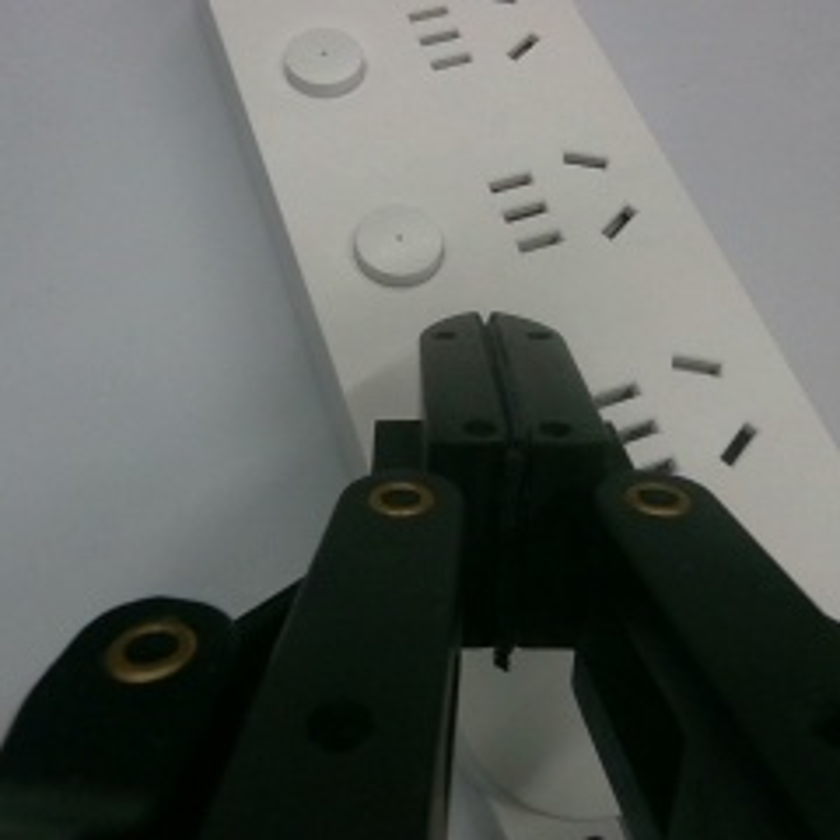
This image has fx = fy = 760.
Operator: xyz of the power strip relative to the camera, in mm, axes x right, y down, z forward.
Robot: (7, -41, 133)
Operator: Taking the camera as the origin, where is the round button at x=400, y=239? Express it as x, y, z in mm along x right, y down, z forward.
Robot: (-6, -30, 126)
